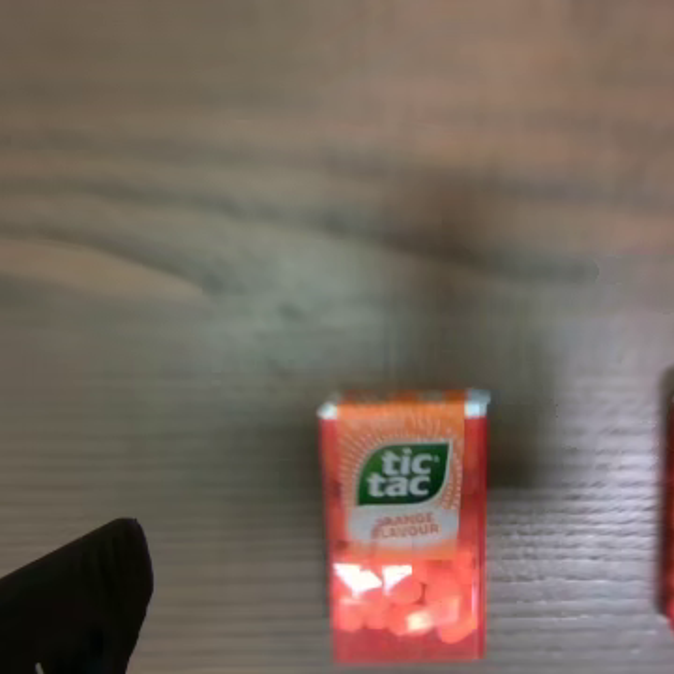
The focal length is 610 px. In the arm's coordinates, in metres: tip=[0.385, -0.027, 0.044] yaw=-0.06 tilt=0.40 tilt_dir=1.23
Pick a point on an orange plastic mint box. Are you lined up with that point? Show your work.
Orange plastic mint box: pixel (407, 439)
Going straight down, the gripper lands at: (421, 479)
Error right in the image ≈ -0.003 m
Error up in the image ≈ 0.010 m
Image right, in the arm's axes = (cos(yaw), sin(yaw)) = (cos(-0.06), sin(-0.06)) = (0.998, -0.060)
Image up, in the arm's axes = (-sin(yaw), cos(yaw)) = (0.060, 0.998)
Move = error right × image right + error up × image up = -0.003 × (0.998, -0.060) + 0.010 × (0.060, 0.998) = (-0.002, 0.010) m
Goal = tip + move = (0.385, -0.027) + (-0.002, 0.010) = (0.383, -0.017) m
Distance to move = √((-0.002)² + 0.010²) = 0.010 m
Lined up (within 0.02 m)? 0.010 < 0.02, so yes
